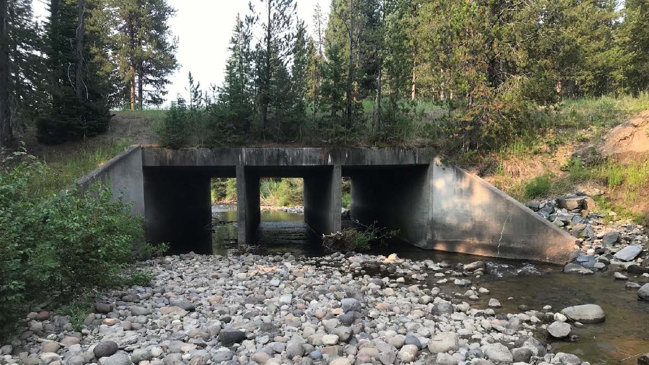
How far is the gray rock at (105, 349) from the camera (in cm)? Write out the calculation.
Opposite edges: (92, 351), (117, 346)
True span ≈ 32.5 cm
Apparent span = √((117 − 92)² + (351 − 346)²) = 25 px
Focal length ≈ 360 px
Distance = focal length × true span / apparent span = 360 × 32.5 / 25 = 468.0 cm
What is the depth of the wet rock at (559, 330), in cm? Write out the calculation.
Opposite edges: (546, 329), (571, 329)
True span ≈ 39.6 cm
Apparent span = 571 − 546 = 25 px
Distance = focal length × true span / apparent span = 360 × 39.6 / 25 = 570.2 cm
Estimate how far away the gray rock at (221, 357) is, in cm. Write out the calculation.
Opposite edges: (212, 357), (234, 355)
True span ≈ 28.8 cm
Apparent span = √((234 − 212)² + (357 − 355)²) = 22 px
Distance = focal length × true span / apparent span = 360 × 28.8 / 22 = 471.3 cm
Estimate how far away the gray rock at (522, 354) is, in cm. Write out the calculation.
Opposite edges: (511, 352), (533, 352)
True span ≈ 30.4 cm
Apparent span = 533 − 511 = 22 px
Distance = focal length × true span / apparent span = 360 × 30.4 / 22 = 497.5 cm
